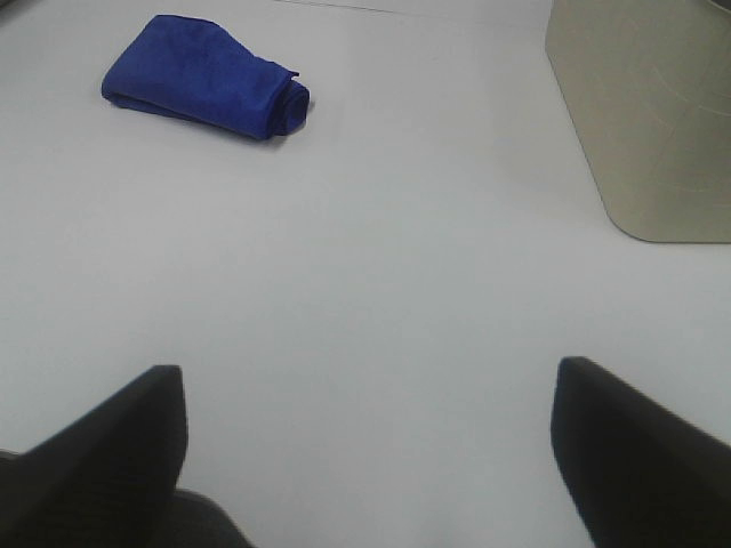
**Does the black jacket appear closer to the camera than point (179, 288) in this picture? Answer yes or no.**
No black jacket in view, so I can't say.

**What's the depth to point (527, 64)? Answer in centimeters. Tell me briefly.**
I'd estimate 56.1 cm.

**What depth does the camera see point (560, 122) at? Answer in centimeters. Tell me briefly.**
50.3 cm or so.

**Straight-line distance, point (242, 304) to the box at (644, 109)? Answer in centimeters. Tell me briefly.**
The distance is about 28.9 cm.

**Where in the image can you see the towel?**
(206, 77)

